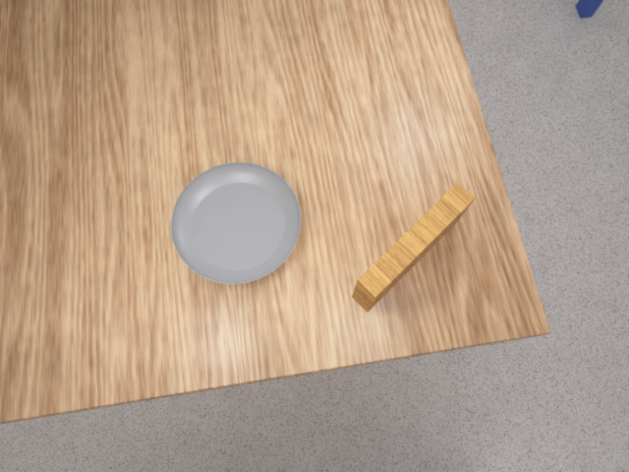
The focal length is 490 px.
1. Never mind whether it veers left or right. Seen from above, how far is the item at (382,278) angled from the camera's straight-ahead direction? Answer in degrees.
about 46°
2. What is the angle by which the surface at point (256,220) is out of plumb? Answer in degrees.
about 90°
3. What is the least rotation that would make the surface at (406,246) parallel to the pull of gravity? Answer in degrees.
about 90°
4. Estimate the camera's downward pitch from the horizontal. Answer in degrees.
about 71°
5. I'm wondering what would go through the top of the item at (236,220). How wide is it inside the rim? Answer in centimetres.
about 23 centimeters
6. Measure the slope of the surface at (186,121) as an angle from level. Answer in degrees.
about 0°
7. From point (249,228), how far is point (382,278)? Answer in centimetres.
about 29 centimeters
